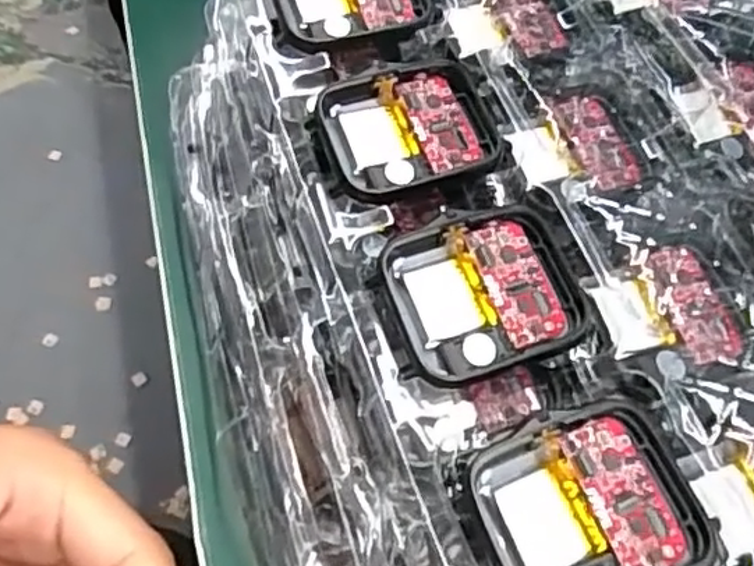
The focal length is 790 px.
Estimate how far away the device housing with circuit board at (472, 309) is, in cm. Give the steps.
Edge pixels: (400, 330), (569, 273)
Physical size ≈ 4.1 cm
Size in pixels = sqrt((569 - 400)^2 + (330 - 273)^2) = 178 px
Distance from the camera = focal length * physical size / size in pixels = 790 * 4.1 / 178 = 18.2 cm
